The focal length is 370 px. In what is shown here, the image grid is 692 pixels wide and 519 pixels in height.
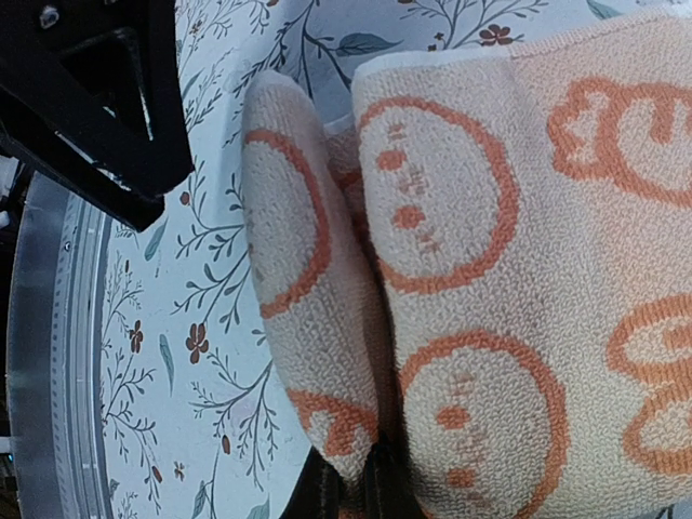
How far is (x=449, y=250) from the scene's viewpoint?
76mm

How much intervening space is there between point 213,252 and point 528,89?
0.141 meters

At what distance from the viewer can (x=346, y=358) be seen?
0.077 meters

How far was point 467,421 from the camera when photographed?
68 millimetres

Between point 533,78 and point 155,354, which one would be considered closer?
point 533,78

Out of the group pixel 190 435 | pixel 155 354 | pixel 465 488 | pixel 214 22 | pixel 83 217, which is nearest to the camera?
pixel 465 488

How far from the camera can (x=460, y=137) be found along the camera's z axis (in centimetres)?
8.1

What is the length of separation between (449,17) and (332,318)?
12.4 centimetres

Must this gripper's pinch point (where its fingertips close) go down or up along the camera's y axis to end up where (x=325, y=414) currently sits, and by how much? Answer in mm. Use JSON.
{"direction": "up", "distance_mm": 19}

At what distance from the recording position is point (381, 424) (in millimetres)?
78

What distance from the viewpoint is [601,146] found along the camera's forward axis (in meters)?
0.073

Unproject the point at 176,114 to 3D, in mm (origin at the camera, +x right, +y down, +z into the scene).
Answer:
(-50, -42, 94)

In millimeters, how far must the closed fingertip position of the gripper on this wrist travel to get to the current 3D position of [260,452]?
54

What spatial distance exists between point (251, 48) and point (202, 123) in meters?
0.053

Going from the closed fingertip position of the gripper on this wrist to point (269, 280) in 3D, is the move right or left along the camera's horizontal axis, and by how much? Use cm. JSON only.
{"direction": "left", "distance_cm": 1.9}

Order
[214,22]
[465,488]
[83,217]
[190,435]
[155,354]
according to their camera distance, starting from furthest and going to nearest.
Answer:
[83,217], [214,22], [155,354], [190,435], [465,488]

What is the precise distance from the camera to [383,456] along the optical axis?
73 mm

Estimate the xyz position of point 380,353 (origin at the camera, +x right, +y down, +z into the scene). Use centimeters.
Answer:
(0.7, 2.2, 8.2)

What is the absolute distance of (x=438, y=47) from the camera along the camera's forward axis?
12.1 cm

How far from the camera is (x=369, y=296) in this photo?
8.5cm

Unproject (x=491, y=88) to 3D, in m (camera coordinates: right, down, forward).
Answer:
(0.037, -0.043, 0.083)

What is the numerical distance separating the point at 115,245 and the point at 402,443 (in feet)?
0.776

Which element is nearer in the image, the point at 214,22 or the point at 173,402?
the point at 173,402

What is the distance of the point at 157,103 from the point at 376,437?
0.105 metres

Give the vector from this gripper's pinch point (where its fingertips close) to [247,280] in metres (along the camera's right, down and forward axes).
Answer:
(-0.042, -0.043, 0.052)

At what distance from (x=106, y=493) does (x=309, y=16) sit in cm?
33.7
